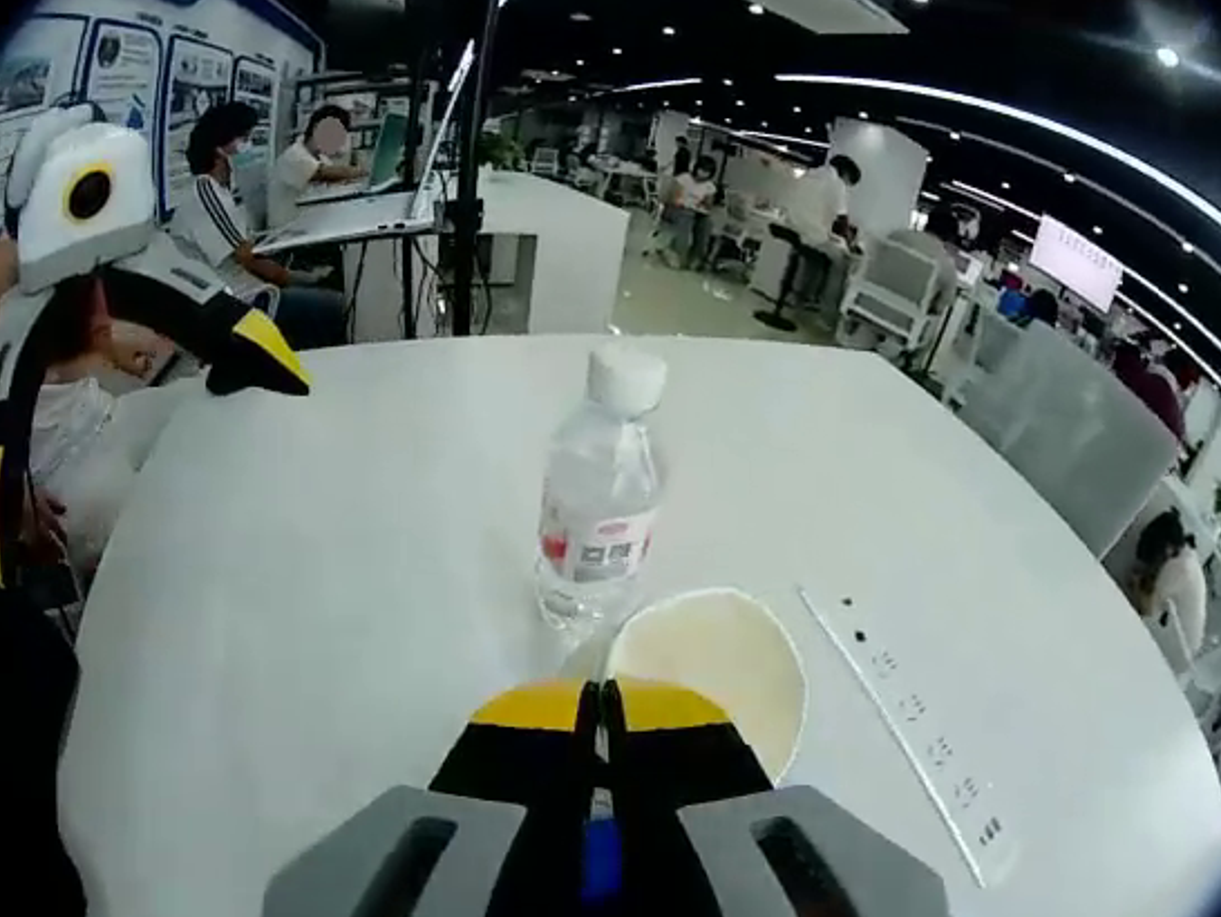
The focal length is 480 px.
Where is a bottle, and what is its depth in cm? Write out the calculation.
Location: (598, 499)
Edges: (542, 486), (661, 503)
Apparent size = sqrt((661 - 542)**2 + (503 - 486)**2) = 120 px
True size ~ 5.8 cm
Distance from the camera = focal length * true size / apparent size = 480 * 5.8 / 120 = 23.2 cm
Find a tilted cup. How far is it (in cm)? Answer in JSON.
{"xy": [718, 672], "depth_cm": 13.8}
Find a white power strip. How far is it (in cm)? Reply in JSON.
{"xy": [909, 739], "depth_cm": 24.2}
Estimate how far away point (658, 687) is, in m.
0.106
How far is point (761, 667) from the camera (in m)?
0.144
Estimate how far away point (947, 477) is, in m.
0.532
